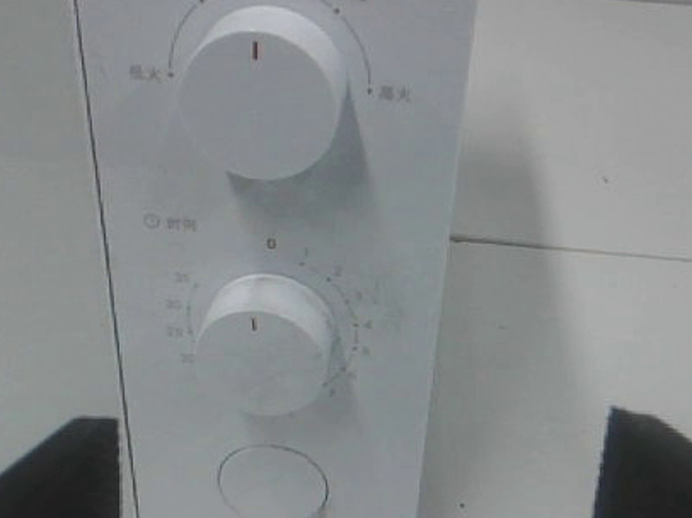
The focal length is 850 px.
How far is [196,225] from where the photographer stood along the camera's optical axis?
0.230 meters

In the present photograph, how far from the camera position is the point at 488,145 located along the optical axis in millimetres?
633

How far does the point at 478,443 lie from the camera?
36.6 centimetres

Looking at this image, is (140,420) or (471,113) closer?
(140,420)

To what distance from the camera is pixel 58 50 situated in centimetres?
21.1

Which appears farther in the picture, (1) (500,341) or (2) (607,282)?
(2) (607,282)

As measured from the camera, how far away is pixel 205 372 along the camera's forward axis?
0.769 feet

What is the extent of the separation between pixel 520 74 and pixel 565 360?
0.420 m

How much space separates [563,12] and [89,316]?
0.836 m

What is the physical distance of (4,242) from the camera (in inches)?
9.53

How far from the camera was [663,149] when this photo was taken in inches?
25.43

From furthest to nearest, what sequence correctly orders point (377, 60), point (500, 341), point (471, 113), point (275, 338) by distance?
point (471, 113)
point (500, 341)
point (275, 338)
point (377, 60)

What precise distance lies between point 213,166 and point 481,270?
291mm

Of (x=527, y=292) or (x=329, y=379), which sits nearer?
(x=329, y=379)

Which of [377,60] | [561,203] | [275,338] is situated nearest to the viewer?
[377,60]

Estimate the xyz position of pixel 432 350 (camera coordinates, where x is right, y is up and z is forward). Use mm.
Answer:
(25, -26, 243)

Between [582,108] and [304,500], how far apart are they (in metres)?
0.526

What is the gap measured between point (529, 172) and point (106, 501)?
0.519 meters

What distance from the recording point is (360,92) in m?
0.206

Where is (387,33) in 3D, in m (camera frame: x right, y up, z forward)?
(0.010, 0.053, 0.198)

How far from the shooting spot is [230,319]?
224 millimetres

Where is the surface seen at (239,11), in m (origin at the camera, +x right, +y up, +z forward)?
(-0.025, 0.057, 0.198)

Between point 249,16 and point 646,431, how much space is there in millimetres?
129
